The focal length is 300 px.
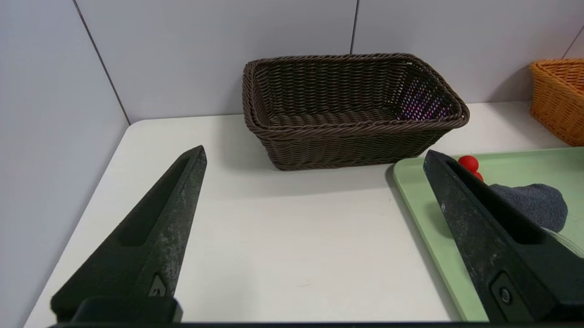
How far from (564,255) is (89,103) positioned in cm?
51.4

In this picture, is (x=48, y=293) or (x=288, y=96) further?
(x=288, y=96)

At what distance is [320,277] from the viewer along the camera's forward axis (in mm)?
319

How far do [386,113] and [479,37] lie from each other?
0.196m

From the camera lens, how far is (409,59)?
1.599ft

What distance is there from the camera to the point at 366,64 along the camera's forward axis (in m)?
0.495

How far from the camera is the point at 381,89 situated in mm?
526

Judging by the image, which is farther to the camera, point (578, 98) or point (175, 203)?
point (578, 98)

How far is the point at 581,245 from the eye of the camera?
347mm

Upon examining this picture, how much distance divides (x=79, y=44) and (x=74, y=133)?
0.128 metres

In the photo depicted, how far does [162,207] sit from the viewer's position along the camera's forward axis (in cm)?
8.4

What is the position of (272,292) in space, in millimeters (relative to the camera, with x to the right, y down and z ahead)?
(-20, 132, 308)

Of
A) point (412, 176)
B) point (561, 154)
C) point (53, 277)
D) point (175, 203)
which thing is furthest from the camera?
point (561, 154)

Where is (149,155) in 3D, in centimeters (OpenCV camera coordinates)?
(-22.7, -1.7, 47.0)

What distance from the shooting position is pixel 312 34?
1.531 feet

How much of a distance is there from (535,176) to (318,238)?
0.344 meters

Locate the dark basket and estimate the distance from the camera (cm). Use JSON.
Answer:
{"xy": [351, 110], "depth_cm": 54.1}

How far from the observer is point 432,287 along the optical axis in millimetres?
312
